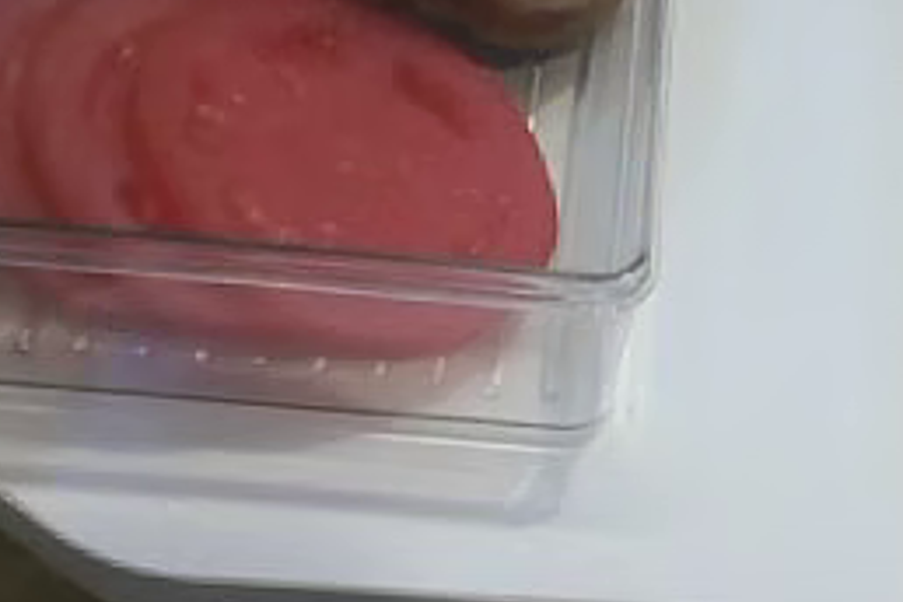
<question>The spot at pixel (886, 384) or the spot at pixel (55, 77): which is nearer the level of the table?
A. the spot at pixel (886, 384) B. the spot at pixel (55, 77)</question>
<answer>A</answer>
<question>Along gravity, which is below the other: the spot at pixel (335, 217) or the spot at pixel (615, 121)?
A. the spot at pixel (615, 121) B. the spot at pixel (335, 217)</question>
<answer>A</answer>
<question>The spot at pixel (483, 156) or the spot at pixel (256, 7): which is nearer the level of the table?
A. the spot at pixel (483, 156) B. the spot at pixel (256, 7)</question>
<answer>A</answer>
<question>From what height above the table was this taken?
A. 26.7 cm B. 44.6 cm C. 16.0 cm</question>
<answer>A</answer>
